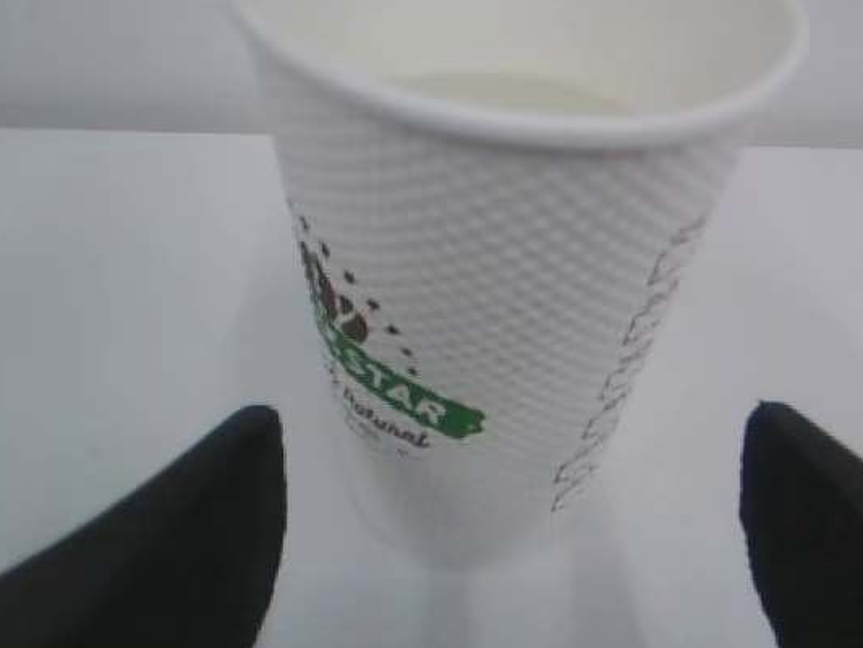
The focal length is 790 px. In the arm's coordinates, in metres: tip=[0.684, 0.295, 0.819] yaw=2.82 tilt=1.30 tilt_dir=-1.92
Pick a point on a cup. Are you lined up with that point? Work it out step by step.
Cup: at (499, 264)
Where the gripper would land, going straight down: (513, 463)
Offset right in the image ≈ -0.006 m
Offset up in the image ≈ 0.001 m
Image right, in the arm's axes = (cos(yaw), sin(yaw)) = (cos(2.82), sin(2.82)) = (-0.949, 0.316)
Image up, in the arm's axes = (-sin(yaw), cos(yaw)) = (-0.316, -0.949)
Move = offset right × image right + offset up × image up = -0.006 × (-0.949, 0.316) + 0.001 × (-0.316, -0.949) = (0.005, -0.003) m
New position = tip + move = (0.684, 0.295) + (0.005, -0.003) = (0.689, 0.292) m
Distance to move = √(0.005² + (-0.003)²) = 0.006 m
Lined up (within 0.02 m)? 0.006 < 0.02, so yes
